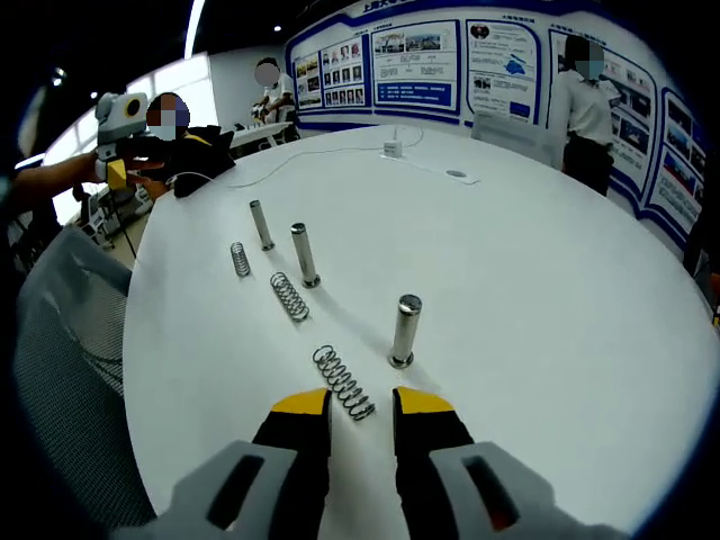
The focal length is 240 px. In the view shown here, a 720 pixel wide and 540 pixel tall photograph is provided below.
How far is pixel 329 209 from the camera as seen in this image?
31.2cm

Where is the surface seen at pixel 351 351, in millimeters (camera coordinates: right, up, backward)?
(-9, -50, -156)

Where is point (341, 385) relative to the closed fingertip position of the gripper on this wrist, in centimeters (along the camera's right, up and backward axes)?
(-1.8, -0.6, -1.3)

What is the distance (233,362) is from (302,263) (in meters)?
0.096

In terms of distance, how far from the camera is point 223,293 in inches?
8.01

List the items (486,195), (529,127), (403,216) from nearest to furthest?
(403,216)
(486,195)
(529,127)

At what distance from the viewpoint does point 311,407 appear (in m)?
0.086

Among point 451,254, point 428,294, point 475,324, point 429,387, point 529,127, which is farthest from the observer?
point 529,127

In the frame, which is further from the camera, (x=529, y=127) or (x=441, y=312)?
(x=529, y=127)

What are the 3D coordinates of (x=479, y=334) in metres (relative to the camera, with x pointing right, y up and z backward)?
(0.086, -0.042, -0.159)

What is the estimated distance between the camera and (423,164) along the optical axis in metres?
0.464

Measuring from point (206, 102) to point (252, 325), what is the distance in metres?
4.793

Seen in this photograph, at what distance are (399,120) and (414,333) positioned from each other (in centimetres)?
285.3

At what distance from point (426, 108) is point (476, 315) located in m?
2.553

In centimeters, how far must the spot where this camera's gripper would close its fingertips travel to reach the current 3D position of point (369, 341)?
4.0

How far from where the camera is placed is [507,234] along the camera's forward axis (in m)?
0.257

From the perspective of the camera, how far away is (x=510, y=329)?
0.522ft

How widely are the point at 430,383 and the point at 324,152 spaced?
2.056ft

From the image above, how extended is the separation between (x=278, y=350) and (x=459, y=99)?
7.958 ft

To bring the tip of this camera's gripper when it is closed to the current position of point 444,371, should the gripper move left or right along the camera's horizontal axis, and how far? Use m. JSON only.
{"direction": "right", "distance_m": 0.049}

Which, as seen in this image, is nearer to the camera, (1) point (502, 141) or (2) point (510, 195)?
(2) point (510, 195)

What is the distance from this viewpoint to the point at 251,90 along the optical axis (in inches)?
117.27

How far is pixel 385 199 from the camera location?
1.071ft

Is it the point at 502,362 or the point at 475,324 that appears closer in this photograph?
the point at 502,362

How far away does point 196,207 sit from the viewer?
1.283ft

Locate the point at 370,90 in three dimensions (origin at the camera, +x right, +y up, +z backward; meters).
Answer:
(0.081, 2.323, -2.263)

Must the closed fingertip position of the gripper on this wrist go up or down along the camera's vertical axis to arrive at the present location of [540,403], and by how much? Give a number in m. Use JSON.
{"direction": "down", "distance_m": 0.023}
